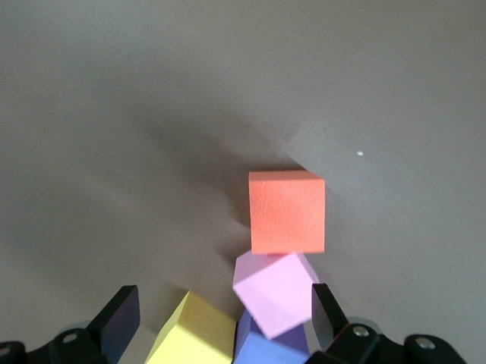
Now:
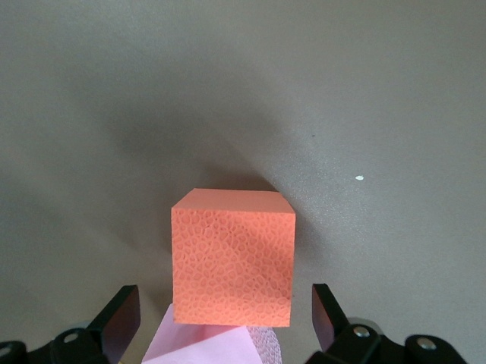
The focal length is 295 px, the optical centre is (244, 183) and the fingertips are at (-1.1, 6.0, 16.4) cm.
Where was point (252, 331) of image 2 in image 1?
[299, 255]
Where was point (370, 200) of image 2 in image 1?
[370, 168]
